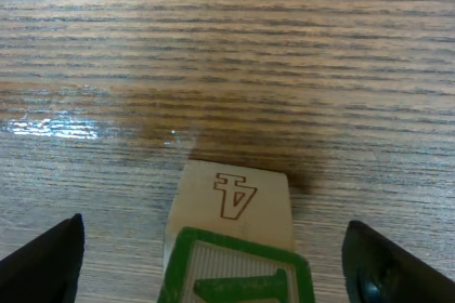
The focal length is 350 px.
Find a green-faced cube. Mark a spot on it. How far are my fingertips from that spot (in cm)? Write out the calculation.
Where the fingertips would meet: at (212, 237), depth ≈ 9.5 cm
Green-faced cube: at (228, 271), depth ≈ 7.7 cm
Ahead = object depth - fingertip depth = 7.7 - 9.5 = -1.8 cm
Right of the fingertips ≈ 0.3 cm
Down from the fingertips ≈ 0.1 cm
Distance = √(ahead² + right² + down²) = √((-1.8)² + 0.3² + 0.1²) = 1.8 cm
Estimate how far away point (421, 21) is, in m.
0.08
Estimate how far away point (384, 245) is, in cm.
7.6
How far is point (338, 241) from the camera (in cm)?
11.4
